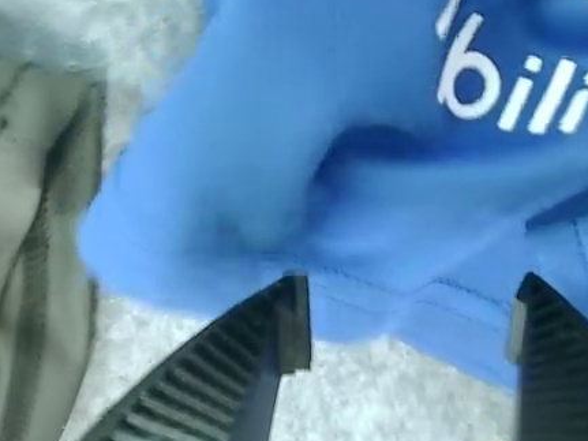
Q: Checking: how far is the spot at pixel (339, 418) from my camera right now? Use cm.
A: Maybe 17 centimetres.
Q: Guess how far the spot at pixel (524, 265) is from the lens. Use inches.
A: I'd estimate 5 inches.
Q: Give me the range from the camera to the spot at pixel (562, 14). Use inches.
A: Estimated at 4 inches.
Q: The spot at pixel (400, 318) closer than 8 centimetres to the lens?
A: No
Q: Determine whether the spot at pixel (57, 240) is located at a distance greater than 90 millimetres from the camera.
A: Yes
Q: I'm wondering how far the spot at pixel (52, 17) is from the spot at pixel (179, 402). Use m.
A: About 0.07 metres, straight-line.
